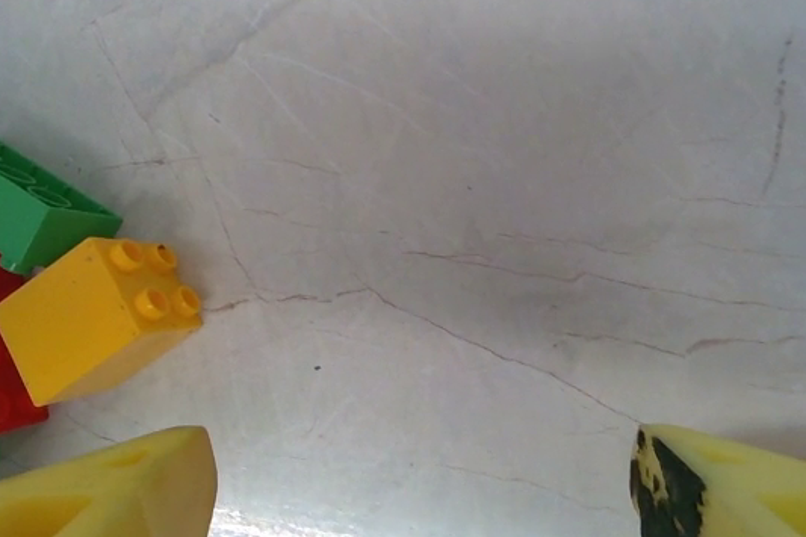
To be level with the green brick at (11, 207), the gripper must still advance 9 cm.
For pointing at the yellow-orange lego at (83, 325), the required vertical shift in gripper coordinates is down.
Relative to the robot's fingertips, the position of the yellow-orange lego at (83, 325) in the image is higher.
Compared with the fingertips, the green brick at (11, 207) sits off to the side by 12 cm left.
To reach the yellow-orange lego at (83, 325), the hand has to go left.
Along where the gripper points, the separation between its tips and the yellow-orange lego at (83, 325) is 6 cm.
